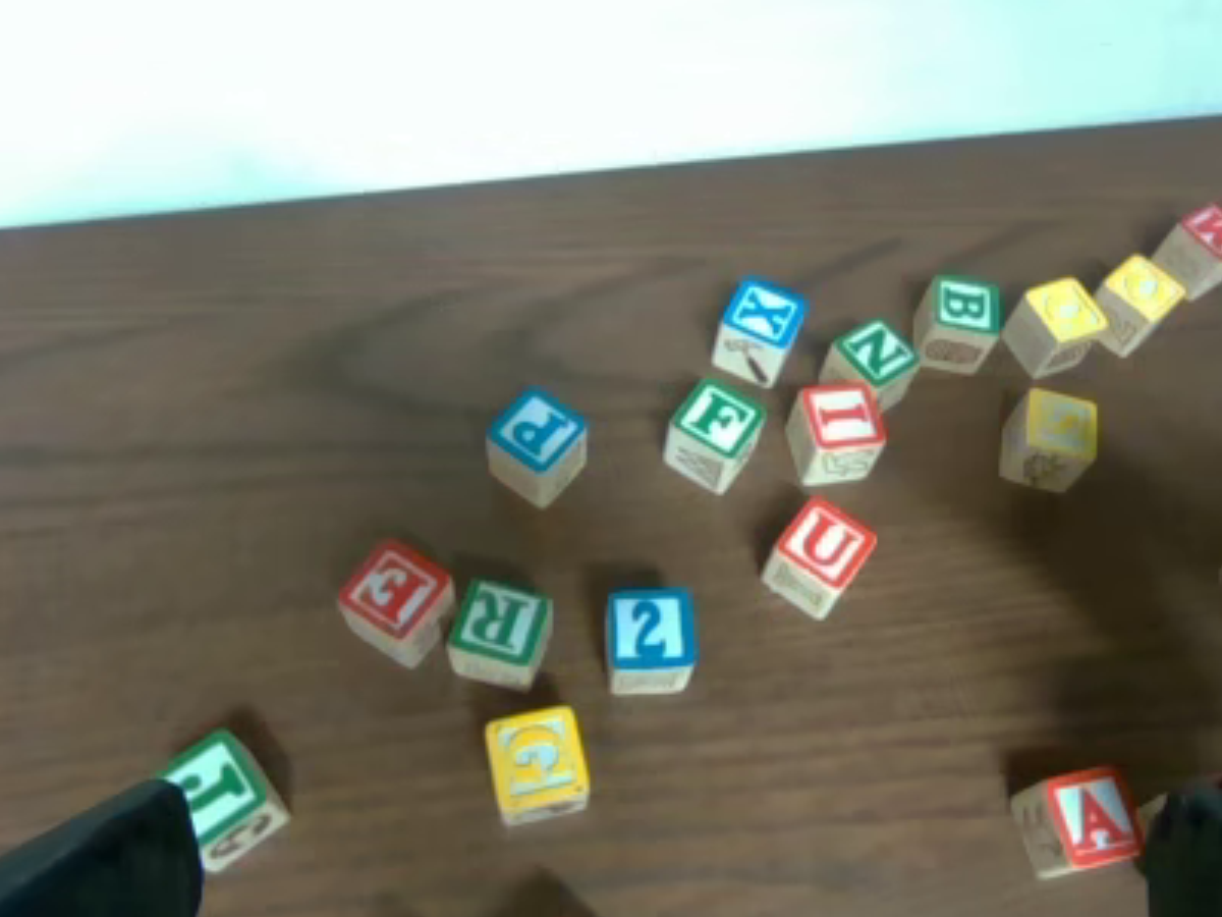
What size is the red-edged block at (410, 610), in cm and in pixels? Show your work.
Physical span ≈ 3.7 cm
Edges: (357, 570), (440, 632)
Apparent span = √((440 - 357)² + (632 - 570)²) = 104 px
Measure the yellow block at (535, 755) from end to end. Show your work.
Physical span ≈ 3.1 cm
Edges: (526, 713), (546, 805)
Apparent span = √((546 - 526)² + (805 - 713)²) = 94 px
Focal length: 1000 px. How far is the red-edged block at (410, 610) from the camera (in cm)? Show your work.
Distance from the camera = focal length · physical span / apparent span = 1000 · 3.7 / 104 = 35.6 cm
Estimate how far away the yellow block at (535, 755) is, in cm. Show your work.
Distance from the camera = focal length · physical span / apparent span = 1000 · 3.1 / 94 = 33.0 cm
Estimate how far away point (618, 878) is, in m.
0.34
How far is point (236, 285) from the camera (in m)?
0.44
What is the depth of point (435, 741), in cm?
35.8
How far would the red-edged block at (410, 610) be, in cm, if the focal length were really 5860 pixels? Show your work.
Distance from the camera = focal length · physical span / apparent span = 5860 · 3.7 / 104 = 208.5 cm
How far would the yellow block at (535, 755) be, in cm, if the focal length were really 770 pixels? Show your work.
Distance from the camera = focal length · physical span / apparent span = 770 · 3.1 / 94 = 25.4 cm
